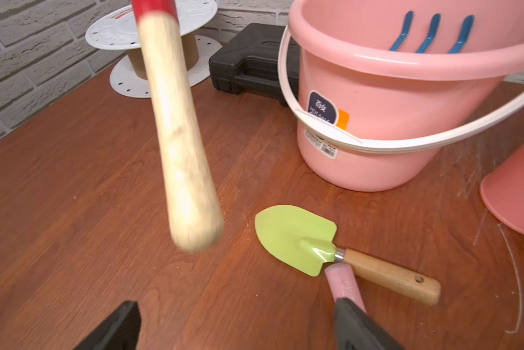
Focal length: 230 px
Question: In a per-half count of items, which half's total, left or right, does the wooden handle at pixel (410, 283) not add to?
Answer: left

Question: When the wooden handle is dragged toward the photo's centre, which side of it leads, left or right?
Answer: left

